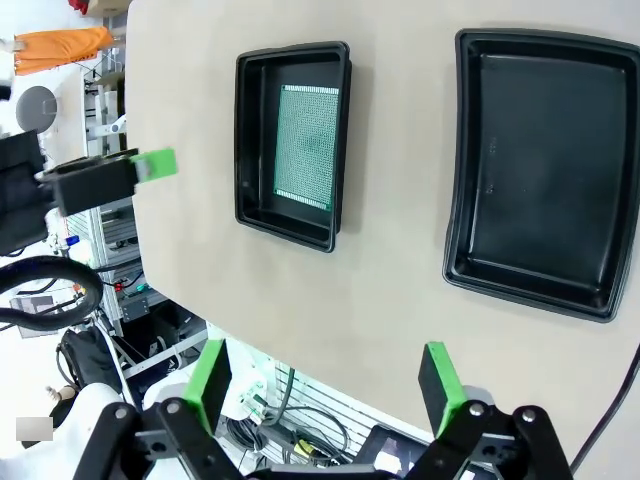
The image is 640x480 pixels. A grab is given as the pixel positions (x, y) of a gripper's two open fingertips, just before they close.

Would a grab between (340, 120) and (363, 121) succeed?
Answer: Yes

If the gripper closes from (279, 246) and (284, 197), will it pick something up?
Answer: Yes

